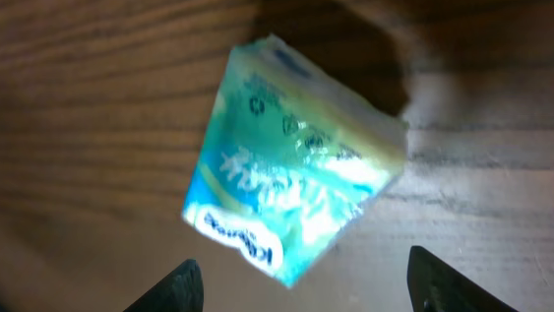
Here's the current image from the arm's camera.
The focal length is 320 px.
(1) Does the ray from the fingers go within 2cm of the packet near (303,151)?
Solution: No
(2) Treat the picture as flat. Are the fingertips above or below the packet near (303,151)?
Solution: Below
